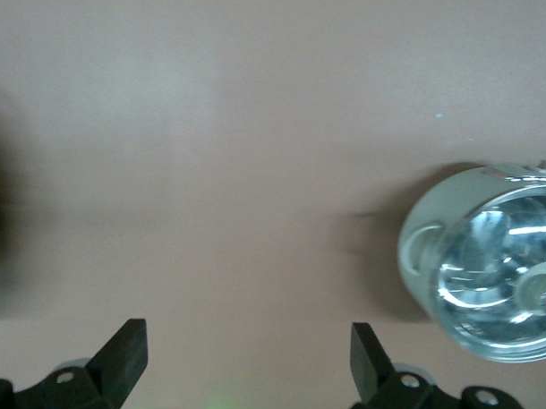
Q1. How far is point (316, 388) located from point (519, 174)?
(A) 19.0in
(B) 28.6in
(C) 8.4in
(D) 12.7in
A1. A

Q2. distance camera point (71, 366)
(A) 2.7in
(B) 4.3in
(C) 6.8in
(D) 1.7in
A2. B

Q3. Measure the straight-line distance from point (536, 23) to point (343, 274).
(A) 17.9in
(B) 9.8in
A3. A

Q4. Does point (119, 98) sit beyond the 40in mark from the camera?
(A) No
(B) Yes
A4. A

